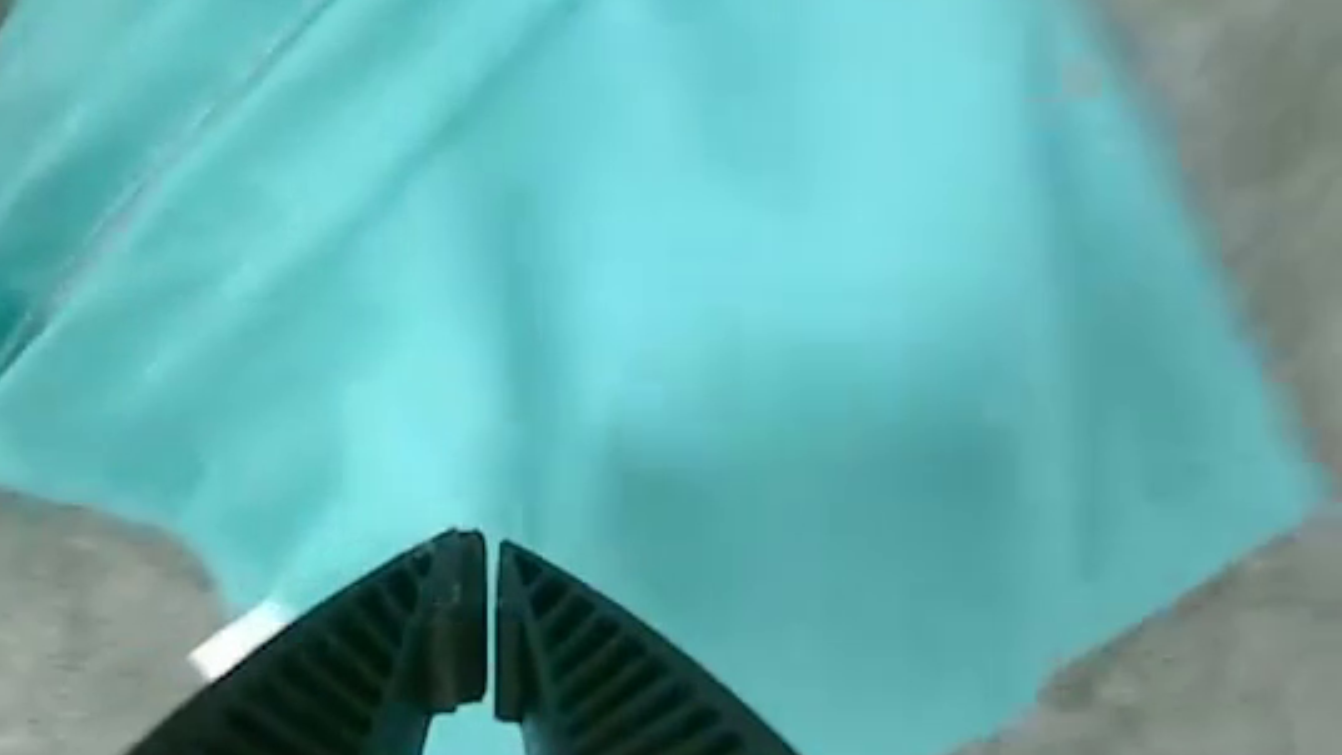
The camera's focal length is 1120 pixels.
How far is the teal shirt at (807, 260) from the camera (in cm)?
16.1
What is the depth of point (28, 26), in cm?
14.9
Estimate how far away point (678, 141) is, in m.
0.150
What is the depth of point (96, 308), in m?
0.156
